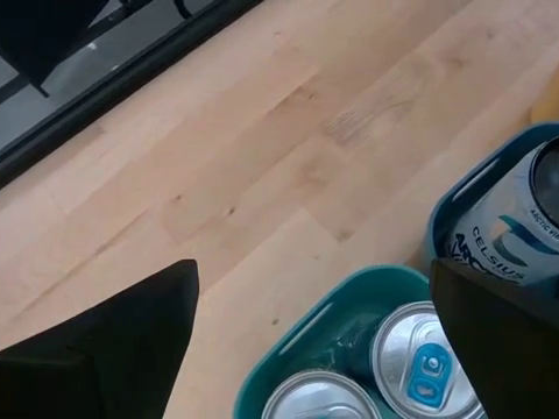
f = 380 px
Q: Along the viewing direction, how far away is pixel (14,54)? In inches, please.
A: 50.6 in from the camera.
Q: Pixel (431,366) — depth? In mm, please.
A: The camera is 157 mm from pixel (431,366).
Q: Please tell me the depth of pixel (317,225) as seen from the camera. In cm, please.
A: The depth is 32.4 cm.
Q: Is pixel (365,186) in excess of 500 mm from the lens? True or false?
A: false
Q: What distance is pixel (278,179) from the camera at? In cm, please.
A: Roughly 34.1 cm.
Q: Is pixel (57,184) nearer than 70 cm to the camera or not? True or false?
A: true
